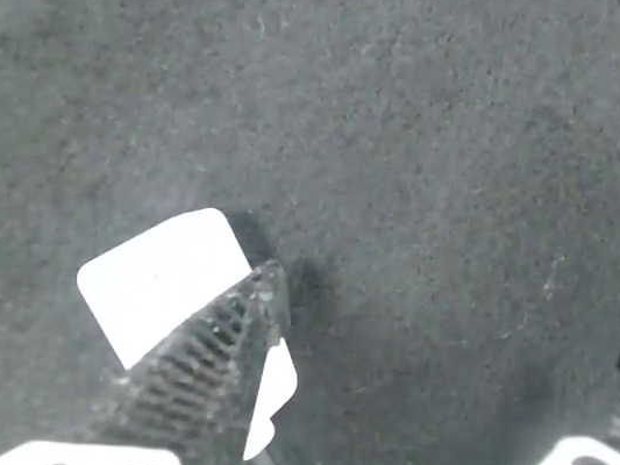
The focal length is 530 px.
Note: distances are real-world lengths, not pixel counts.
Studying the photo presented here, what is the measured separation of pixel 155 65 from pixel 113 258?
46 mm

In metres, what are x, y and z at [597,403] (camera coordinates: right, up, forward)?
(0.081, -0.048, 0.150)

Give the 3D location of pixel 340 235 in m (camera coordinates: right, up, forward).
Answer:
(0.008, -0.001, 0.134)

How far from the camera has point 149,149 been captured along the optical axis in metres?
0.12

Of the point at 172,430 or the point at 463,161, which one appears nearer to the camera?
the point at 172,430

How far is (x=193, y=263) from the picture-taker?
0.411 feet

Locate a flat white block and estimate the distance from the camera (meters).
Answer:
[159,276], 0.124 meters

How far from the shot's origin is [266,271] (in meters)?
0.12

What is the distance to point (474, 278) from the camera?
14.0 centimetres

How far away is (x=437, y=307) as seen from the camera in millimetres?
140

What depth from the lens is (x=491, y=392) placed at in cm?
14.5

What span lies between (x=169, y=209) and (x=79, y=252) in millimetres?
23

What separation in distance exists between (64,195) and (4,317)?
32 mm

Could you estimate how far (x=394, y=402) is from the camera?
142mm

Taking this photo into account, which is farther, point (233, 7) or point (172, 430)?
point (233, 7)

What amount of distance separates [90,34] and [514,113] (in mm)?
105

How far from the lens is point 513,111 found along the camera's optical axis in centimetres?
13.6

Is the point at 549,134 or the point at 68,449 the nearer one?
the point at 68,449
